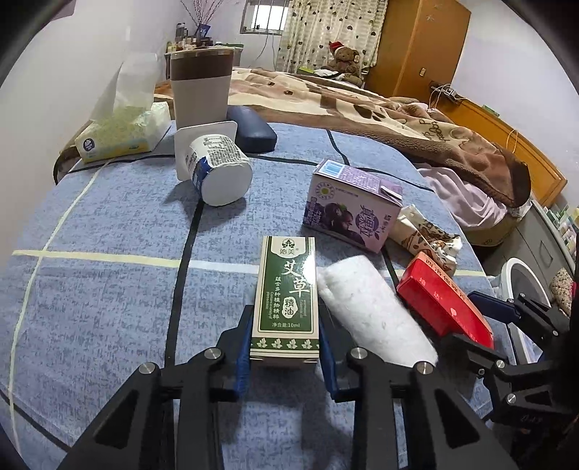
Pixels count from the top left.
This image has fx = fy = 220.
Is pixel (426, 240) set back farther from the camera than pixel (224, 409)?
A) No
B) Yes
B
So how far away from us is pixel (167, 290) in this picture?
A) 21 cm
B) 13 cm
B
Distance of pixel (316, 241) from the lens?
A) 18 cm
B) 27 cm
A
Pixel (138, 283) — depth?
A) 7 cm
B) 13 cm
B
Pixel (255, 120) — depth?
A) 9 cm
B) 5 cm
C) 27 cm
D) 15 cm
C
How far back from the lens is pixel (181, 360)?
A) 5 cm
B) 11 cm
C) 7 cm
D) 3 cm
B
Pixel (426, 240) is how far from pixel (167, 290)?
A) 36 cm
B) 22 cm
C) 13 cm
B
